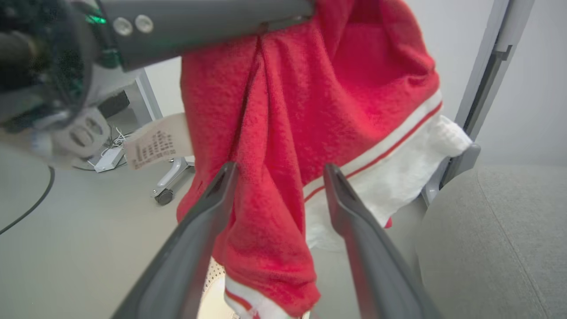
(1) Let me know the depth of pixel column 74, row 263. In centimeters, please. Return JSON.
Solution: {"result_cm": 65.8}
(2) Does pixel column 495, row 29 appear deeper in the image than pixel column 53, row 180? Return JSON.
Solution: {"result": false}
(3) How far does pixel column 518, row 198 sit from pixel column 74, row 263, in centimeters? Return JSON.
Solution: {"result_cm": 110.8}
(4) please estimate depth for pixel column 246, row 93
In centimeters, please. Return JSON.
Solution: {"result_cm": 10.6}
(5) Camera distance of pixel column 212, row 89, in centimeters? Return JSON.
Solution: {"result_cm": 10.3}
